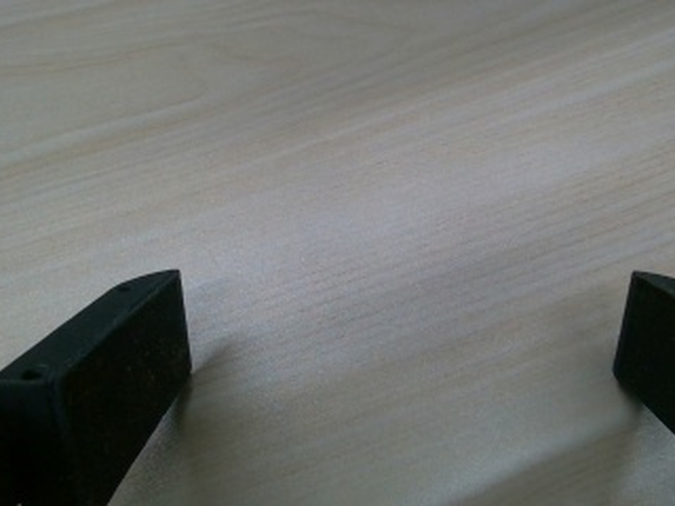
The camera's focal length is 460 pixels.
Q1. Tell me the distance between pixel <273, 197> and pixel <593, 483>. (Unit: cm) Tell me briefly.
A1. The segment joining pixel <273, 197> and pixel <593, 483> has a length of 13.0cm.

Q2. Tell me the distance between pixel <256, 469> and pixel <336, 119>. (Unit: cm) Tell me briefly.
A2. The segment joining pixel <256, 469> and pixel <336, 119> has a length of 12.7cm.

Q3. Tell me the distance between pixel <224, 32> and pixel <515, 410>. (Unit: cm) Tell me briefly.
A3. The segment joining pixel <224, 32> and pixel <515, 410> has a length of 20.0cm.

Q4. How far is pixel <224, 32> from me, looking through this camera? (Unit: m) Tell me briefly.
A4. Measured from the camera, pixel <224, 32> is 0.215m away.

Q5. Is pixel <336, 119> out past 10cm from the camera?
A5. Yes

